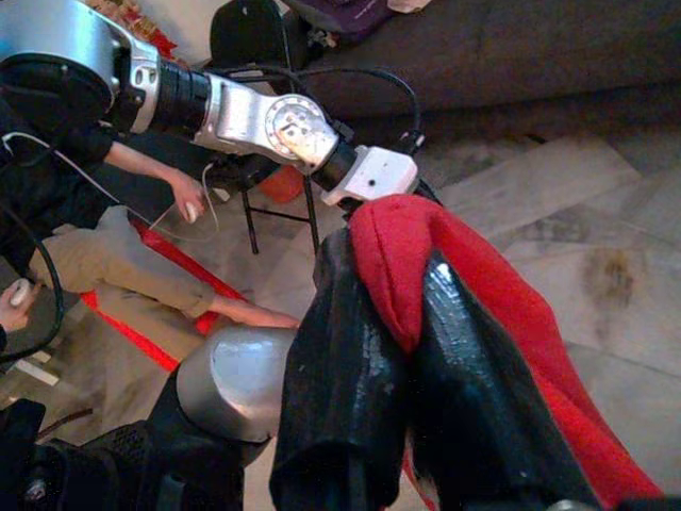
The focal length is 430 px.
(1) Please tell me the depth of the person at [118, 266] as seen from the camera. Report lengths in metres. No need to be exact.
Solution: Roughly 1.03 m.
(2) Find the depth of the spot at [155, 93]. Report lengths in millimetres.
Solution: Roughly 316 mm.
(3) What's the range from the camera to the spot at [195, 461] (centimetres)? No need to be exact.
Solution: Roughly 26 cm.
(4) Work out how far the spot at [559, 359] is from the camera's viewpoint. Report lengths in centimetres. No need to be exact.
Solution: Roughly 11 cm.
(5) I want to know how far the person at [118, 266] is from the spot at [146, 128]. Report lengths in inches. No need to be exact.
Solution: Roughly 32 in.
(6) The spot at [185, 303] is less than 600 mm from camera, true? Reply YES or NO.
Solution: NO.
